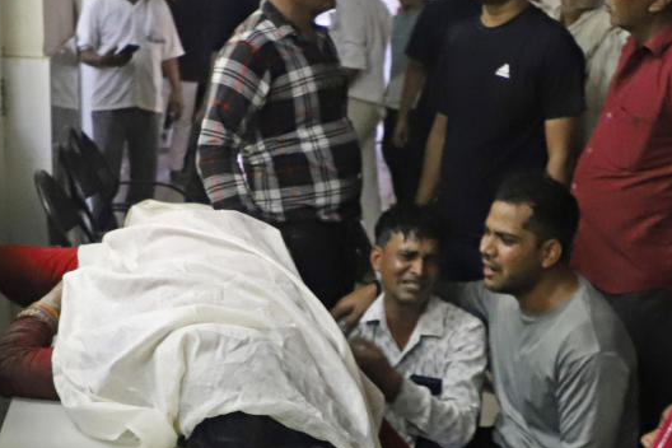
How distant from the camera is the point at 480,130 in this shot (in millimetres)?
2912

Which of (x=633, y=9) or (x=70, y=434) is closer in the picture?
(x=70, y=434)

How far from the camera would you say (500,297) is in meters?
2.44

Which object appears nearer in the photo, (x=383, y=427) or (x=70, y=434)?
(x=70, y=434)

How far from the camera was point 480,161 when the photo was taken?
9.58ft

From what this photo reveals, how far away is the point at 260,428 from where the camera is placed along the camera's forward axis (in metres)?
1.56

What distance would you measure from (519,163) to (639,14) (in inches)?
21.8

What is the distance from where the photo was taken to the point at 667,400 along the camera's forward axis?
8.47 feet

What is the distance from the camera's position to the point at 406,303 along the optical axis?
7.88 feet

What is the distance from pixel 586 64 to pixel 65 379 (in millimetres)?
2081

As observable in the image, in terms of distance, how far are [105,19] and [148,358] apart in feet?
12.9

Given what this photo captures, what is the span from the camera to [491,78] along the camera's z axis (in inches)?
113

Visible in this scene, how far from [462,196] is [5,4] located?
66.5 inches

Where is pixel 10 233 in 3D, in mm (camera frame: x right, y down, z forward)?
(-1047, 33, 3696)

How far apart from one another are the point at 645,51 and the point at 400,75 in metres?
2.76

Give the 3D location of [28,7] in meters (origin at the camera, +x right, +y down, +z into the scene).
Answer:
(-0.98, -0.69, 3.70)

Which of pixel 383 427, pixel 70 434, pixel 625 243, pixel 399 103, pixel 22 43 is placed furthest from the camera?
pixel 399 103

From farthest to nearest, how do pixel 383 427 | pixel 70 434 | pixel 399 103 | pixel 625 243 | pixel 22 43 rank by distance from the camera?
1. pixel 399 103
2. pixel 22 43
3. pixel 625 243
4. pixel 383 427
5. pixel 70 434

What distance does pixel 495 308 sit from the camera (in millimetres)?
2435

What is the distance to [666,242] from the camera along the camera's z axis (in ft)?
8.16

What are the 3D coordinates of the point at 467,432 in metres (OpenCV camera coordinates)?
(0.28, 0.44, 2.32)

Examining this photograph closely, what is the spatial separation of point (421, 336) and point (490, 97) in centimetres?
77

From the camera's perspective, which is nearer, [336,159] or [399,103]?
[336,159]
